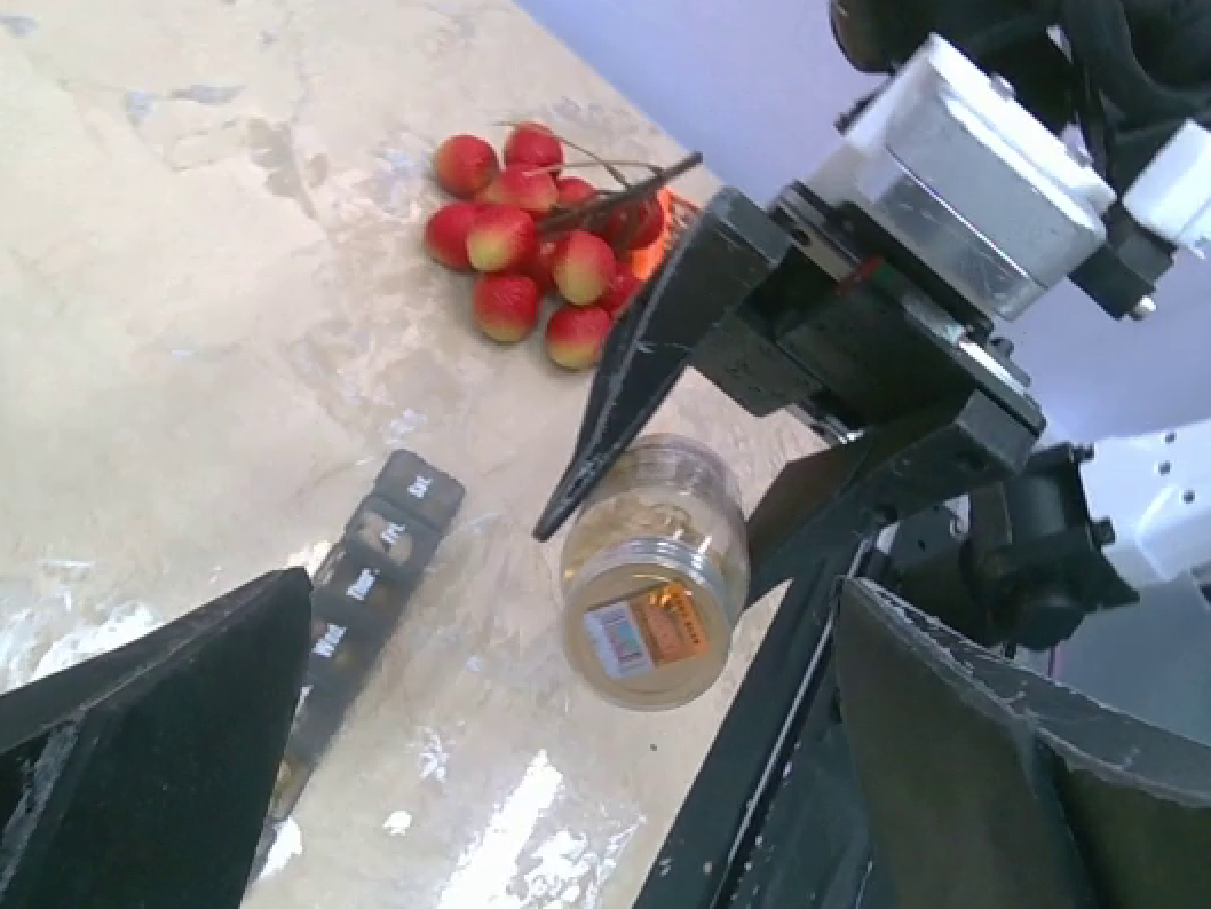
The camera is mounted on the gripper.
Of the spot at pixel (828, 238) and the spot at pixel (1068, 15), the spot at pixel (828, 238) is lower.
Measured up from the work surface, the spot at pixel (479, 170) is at 30 mm.
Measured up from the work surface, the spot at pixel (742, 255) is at 265 mm.
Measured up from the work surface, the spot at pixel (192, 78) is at 0 mm.
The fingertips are 261 mm off the work surface.
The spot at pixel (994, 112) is 329 mm above the work surface.
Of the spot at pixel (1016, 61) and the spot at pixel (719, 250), the spot at pixel (1016, 61) is higher.
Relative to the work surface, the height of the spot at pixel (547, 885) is 0 mm.
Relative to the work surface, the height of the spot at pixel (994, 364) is 274 mm.
